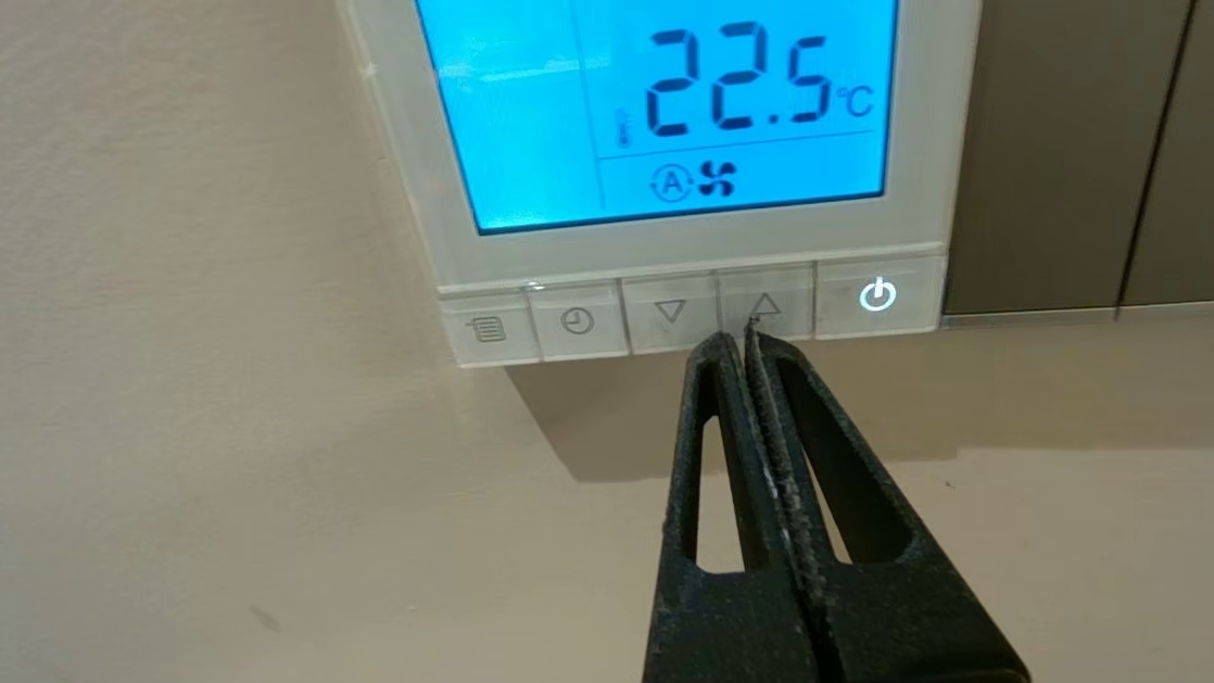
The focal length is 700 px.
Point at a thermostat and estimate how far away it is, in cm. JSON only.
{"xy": [678, 159], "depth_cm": 10.9}
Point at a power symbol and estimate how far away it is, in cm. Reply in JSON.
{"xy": [881, 294], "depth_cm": 11.9}
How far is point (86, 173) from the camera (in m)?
0.134
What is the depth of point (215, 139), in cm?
12.9
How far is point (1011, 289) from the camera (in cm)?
12.1
